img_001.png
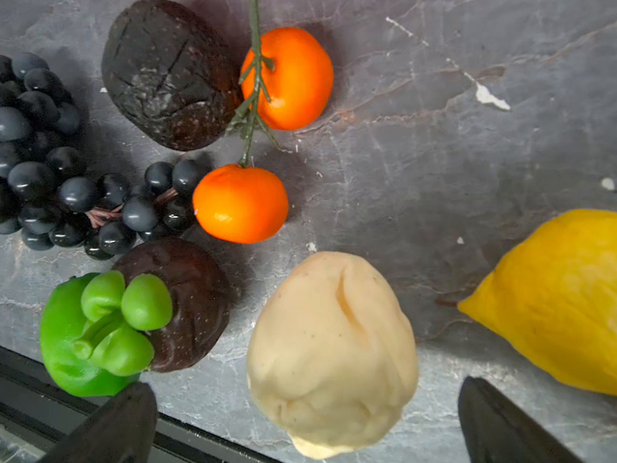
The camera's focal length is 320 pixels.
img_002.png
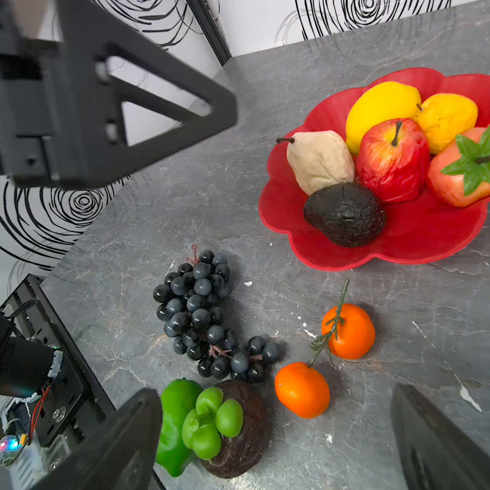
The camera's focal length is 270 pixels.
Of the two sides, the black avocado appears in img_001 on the left.
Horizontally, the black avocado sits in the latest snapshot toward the right.
